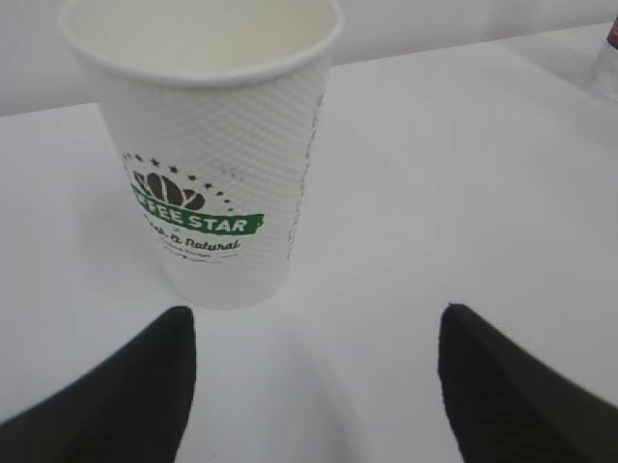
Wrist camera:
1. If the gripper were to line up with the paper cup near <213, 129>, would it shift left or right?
left
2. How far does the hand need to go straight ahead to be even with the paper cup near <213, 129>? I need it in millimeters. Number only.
28
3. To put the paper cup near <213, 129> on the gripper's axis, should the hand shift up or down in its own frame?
up
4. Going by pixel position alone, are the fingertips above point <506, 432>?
yes
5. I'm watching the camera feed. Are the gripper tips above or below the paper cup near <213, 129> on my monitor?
below
